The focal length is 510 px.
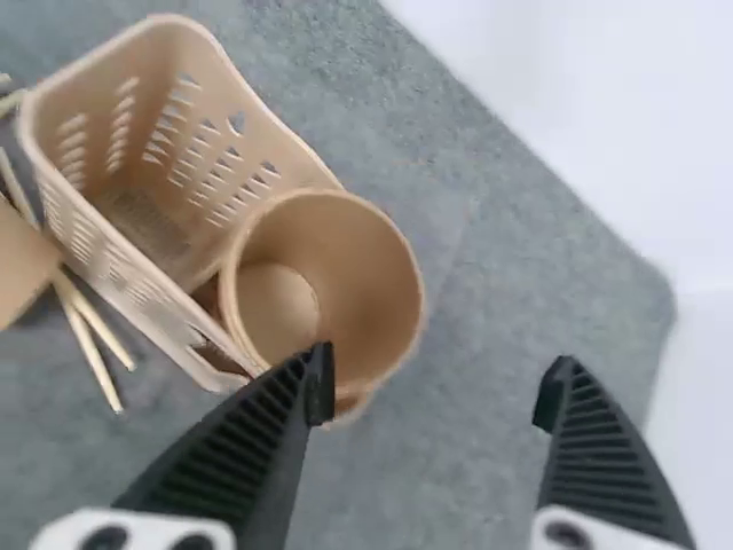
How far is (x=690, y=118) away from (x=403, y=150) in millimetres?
235

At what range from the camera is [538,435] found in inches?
18.33

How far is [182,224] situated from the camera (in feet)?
1.039

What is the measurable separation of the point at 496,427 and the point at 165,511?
1.303ft

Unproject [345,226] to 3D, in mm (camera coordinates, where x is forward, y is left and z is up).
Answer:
(215, 14, 21)

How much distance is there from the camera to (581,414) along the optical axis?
101 millimetres

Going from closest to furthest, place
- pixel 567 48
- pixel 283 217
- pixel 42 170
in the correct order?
pixel 42 170, pixel 283 217, pixel 567 48

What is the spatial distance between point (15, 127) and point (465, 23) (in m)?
0.334

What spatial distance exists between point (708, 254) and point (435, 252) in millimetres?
318

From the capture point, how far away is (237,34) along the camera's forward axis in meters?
0.370

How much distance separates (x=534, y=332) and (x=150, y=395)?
0.330 m

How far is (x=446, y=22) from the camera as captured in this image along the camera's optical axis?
1.431 feet

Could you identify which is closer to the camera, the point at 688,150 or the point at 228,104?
the point at 228,104

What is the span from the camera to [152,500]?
79 mm

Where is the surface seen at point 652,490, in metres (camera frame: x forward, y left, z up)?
(0.083, -0.044, -0.034)

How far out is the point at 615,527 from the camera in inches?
2.95

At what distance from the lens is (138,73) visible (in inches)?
7.54

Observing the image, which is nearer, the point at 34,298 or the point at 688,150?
the point at 34,298

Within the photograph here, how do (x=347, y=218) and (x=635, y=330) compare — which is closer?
(x=347, y=218)

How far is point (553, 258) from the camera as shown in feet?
1.681

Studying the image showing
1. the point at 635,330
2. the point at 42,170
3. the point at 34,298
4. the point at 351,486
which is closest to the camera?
the point at 42,170

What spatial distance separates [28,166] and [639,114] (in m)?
0.448

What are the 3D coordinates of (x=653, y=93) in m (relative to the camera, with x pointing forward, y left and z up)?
(0.417, -0.221, 0.146)
